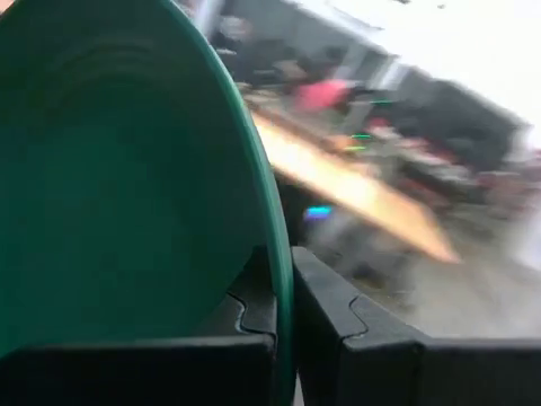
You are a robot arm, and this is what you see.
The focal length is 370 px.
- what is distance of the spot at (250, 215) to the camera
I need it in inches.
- 4.8 inches, roughly.
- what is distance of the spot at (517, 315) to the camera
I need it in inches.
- 129.9 inches, roughly.
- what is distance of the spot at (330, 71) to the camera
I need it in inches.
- 111.5 inches, roughly.
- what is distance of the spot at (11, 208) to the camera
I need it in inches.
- 6.5 inches, roughly.
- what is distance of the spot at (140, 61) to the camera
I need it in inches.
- 5.4 inches, roughly.
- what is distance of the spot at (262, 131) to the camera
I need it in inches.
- 81.1 inches, roughly.
